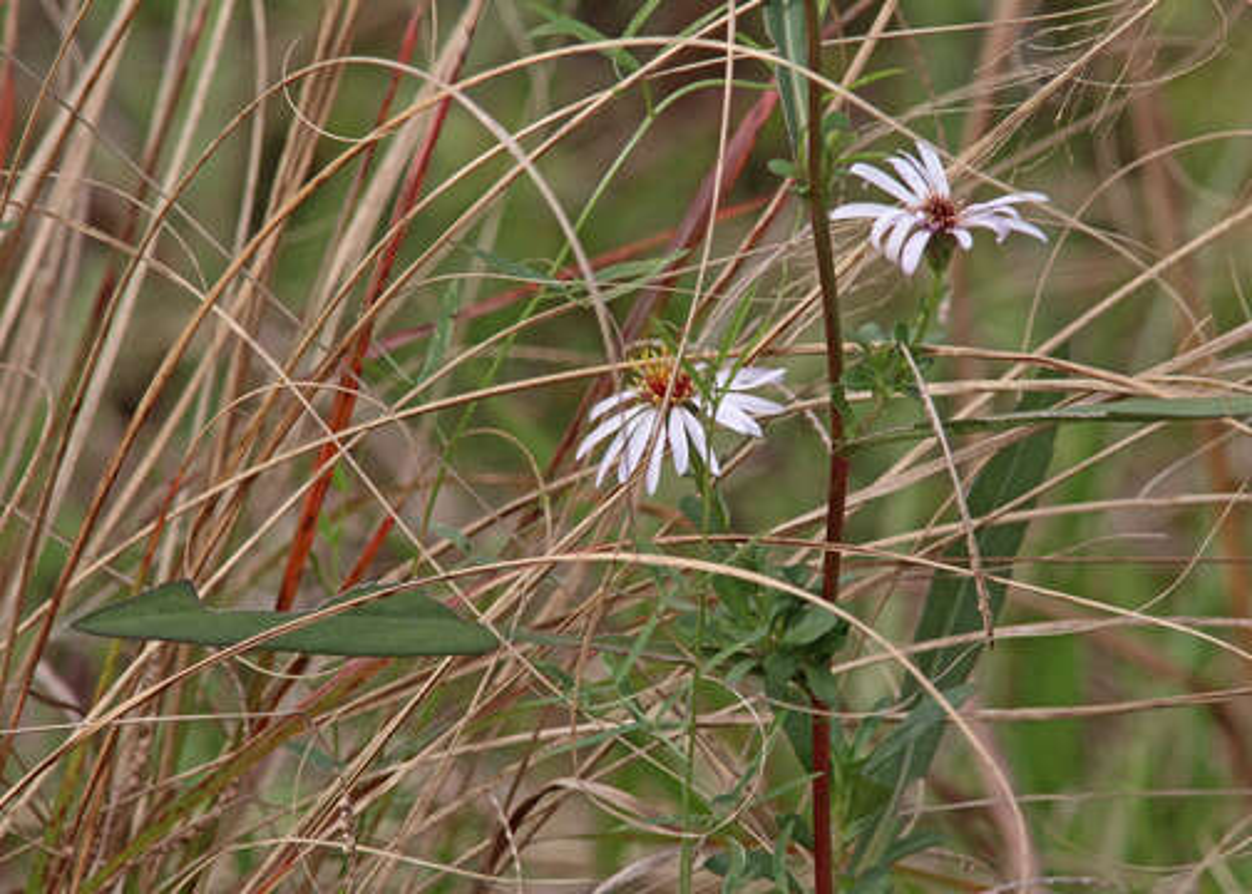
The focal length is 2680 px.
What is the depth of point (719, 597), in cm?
40.8
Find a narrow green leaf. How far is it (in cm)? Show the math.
Pixel: (955, 619)
Edges: (855, 867), (1049, 371)
Apparent size = sqrt((1049 - 855)^2 + (867 - 371)^2) = 533 px
Actual size: about 9.0 cm
Depth = focal length * actual size / apparent size = 2680 * 9.0 / 533 = 45.3 cm
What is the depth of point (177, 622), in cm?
39.9
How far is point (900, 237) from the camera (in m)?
0.387
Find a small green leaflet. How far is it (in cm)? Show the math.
Pixel: (316, 636)
Edges: (83, 617), (490, 632)
Apparent size = sqrt((490 - 83)^2 + (632 - 617)^2) = 407 px
Actual size: about 6.1 cm
Depth = focal length * actual size / apparent size = 2680 * 6.1 / 407 = 40.2 cm
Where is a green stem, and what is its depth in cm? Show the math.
Pixel: (927, 309)
Edges: (912, 346), (942, 274)
Apparent size = sqrt((942 - 912)^2 + (346 - 274)^2) = 78 px
Actual size: about 1.1 cm
Depth = focal length * actual size / apparent size = 2680 * 1.1 / 78 = 37.8 cm
